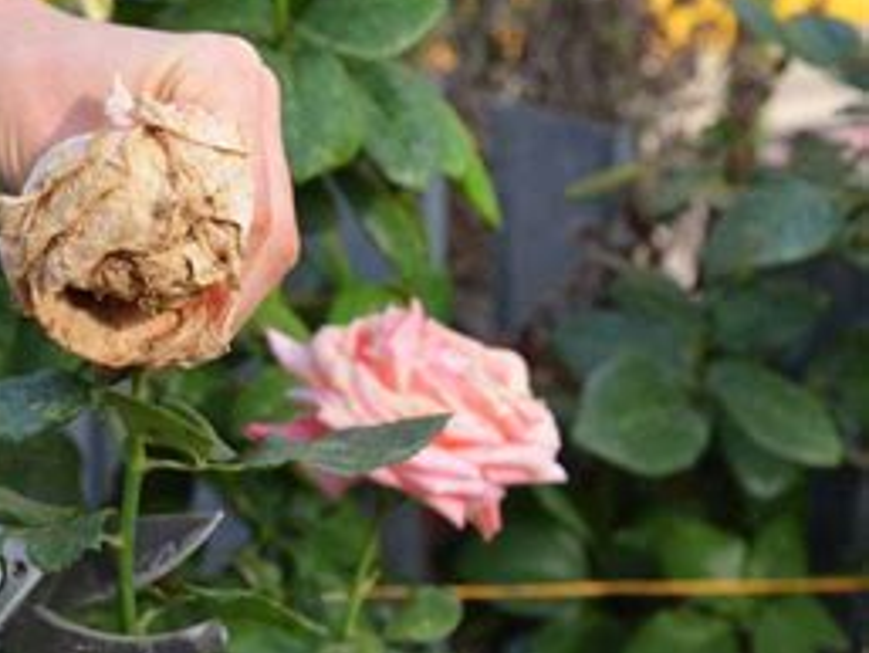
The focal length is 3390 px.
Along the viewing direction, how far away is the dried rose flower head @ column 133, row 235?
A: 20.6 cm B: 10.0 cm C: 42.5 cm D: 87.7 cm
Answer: D
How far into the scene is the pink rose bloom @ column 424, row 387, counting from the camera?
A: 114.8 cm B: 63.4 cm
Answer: A
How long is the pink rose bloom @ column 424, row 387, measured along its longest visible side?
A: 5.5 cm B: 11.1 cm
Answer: B
